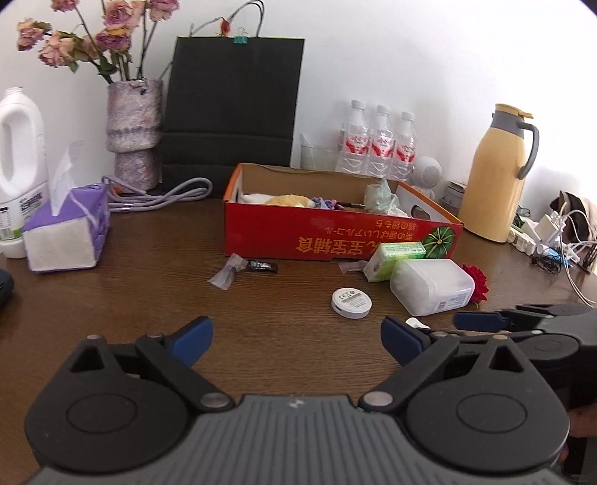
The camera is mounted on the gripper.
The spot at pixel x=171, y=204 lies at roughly 467 mm from the camera.
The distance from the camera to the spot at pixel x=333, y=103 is 569 mm.
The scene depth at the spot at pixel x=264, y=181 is 513 mm.
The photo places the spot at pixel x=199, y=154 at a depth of 489 mm.
